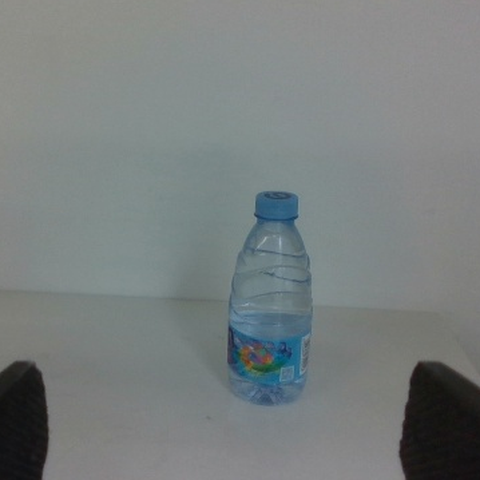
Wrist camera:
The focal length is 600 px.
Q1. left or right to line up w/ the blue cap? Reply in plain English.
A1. The blue cap? right.

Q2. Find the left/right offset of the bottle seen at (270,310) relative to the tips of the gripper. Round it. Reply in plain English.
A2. Around 5cm to the right.

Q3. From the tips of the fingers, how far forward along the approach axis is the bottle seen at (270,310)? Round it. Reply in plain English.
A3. Approx. 31cm.

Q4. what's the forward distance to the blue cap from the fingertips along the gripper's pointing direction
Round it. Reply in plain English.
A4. Roughly 32cm ahead of the tips.

